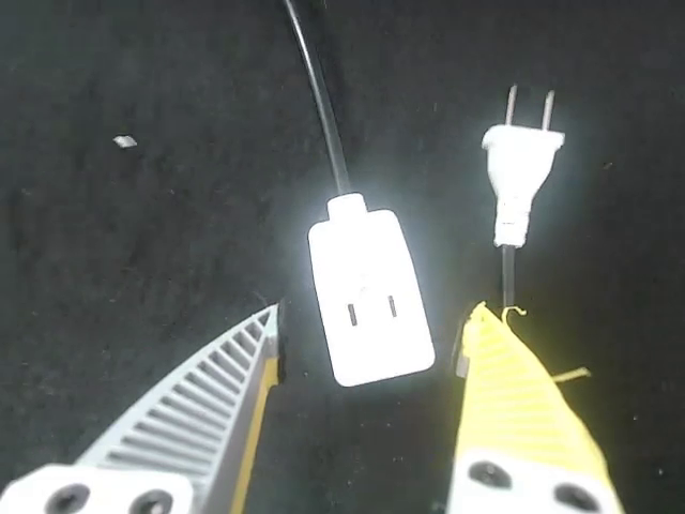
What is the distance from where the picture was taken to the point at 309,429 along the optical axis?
15.2 cm

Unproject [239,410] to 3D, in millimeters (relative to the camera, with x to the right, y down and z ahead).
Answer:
(-17, 30, 92)

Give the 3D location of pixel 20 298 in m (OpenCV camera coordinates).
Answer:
(-0.103, 0.015, 0.164)

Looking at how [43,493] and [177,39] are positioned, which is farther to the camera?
[177,39]

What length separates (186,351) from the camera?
0.158 metres

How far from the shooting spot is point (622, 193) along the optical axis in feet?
0.540

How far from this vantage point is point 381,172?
168 mm

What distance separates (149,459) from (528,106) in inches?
6.28

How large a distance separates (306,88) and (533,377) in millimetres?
125

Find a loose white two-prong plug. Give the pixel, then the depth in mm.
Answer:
(521,172), 162 mm

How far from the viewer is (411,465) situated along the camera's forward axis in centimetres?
14.9

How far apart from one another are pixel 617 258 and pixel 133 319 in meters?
0.160

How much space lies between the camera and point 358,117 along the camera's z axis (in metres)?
0.173

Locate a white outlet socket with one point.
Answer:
(369, 304)

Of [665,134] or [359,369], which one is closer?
[359,369]

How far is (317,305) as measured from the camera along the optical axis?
16.0 centimetres

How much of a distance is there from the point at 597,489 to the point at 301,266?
10.8 centimetres

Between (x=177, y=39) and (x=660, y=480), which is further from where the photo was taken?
(x=177, y=39)

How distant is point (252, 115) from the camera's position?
17.5cm
